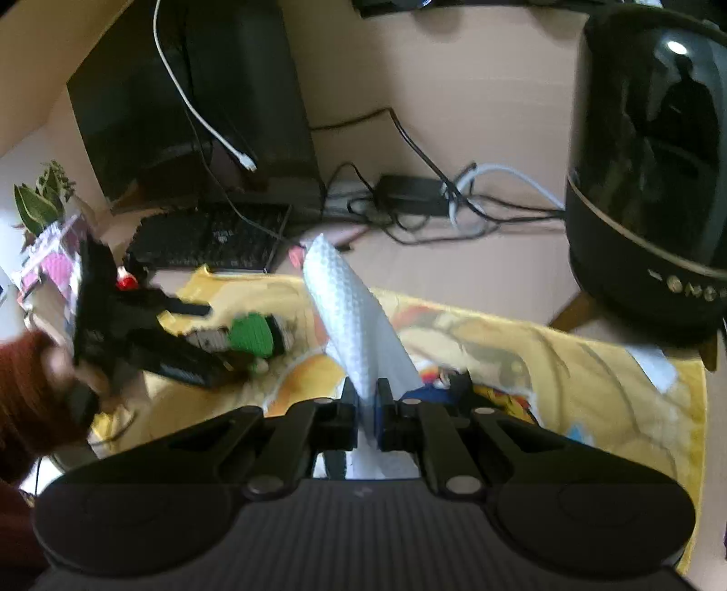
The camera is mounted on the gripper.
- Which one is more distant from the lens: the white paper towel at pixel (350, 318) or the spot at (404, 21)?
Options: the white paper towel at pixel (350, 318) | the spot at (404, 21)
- the spot at (404, 21)
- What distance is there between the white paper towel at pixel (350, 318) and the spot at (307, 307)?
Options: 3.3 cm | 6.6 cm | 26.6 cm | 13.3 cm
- 26.6 cm
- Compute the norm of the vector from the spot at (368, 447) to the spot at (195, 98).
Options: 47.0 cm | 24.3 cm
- 47.0 cm
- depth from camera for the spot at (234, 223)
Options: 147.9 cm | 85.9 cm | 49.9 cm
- 49.9 cm
